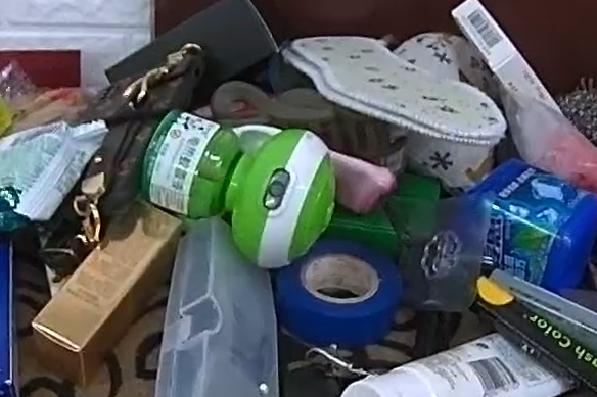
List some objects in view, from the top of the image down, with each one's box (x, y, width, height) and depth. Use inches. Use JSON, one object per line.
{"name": "green bottle", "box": [141, 111, 101, 108], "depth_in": 12.8}
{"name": "brown cardboard box", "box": [33, 203, 149, 181], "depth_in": 12.4}
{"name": "blue tape roll", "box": [275, 241, 127, 107], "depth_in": 14.3}

